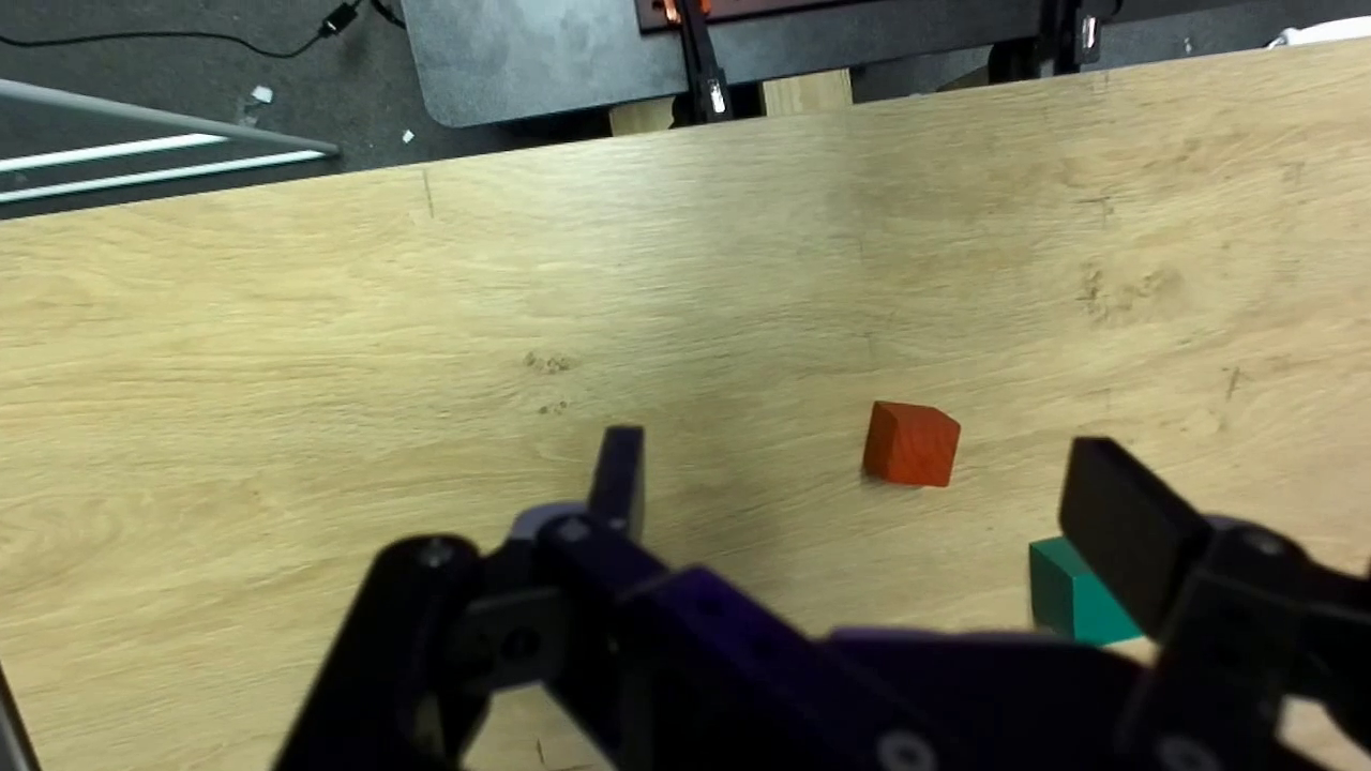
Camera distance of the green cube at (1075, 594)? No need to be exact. Roughly 0.48 m.
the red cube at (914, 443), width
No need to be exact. I'd say 0.05 m.
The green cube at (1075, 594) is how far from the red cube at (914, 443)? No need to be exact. They're about 0.14 m apart.
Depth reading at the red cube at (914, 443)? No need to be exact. 0.46 m.
